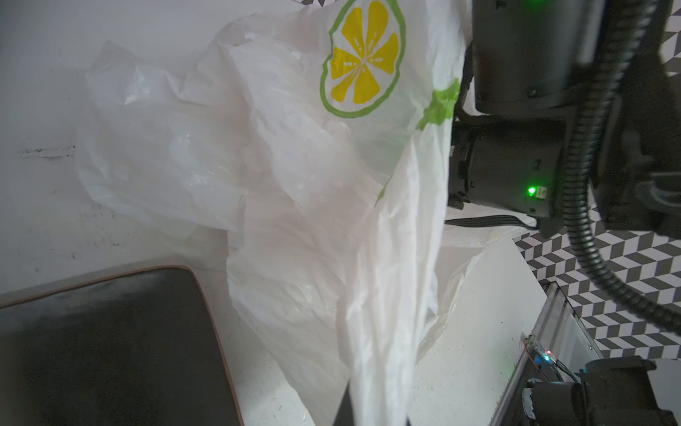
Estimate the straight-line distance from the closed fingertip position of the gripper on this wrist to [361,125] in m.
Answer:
0.103

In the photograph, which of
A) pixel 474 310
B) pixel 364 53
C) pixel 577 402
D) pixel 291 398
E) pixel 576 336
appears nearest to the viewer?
pixel 364 53

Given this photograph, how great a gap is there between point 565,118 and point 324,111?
10.7 cm

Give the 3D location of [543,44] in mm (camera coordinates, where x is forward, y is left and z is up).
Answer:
(86, -65, 63)

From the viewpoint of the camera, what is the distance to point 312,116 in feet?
0.415

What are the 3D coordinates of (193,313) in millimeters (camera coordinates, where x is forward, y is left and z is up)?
(166, 119, -55)

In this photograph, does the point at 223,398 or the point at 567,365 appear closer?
the point at 223,398

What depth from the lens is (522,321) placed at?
0.426 m

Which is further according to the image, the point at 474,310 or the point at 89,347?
the point at 474,310

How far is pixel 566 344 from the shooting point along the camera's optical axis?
463 mm

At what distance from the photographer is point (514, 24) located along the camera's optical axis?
0.087m

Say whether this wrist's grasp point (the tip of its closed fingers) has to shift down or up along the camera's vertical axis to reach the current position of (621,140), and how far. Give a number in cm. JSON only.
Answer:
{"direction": "up", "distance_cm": 8.3}

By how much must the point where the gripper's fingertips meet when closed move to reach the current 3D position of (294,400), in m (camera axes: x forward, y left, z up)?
(0.103, 0.057, -0.081)

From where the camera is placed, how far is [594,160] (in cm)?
9.5

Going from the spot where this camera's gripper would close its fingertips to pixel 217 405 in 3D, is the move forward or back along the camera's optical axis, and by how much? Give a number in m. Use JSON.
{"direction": "forward", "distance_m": 0.063}

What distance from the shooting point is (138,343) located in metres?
0.149

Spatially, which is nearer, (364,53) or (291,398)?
(364,53)

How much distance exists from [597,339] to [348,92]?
2.413 feet

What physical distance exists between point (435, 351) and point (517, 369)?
0.169 m

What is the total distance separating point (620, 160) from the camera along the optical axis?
0.297 ft

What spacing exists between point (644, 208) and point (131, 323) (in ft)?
0.881

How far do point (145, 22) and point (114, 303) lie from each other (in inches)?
11.27

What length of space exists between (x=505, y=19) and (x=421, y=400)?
30.2 centimetres

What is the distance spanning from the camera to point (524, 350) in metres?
0.394

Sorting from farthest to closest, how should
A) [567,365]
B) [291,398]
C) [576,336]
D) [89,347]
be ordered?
[576,336] > [567,365] > [291,398] > [89,347]

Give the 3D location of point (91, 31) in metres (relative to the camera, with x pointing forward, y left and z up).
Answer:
(0.221, 0.251, 0.171)

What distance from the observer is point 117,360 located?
0.142 meters
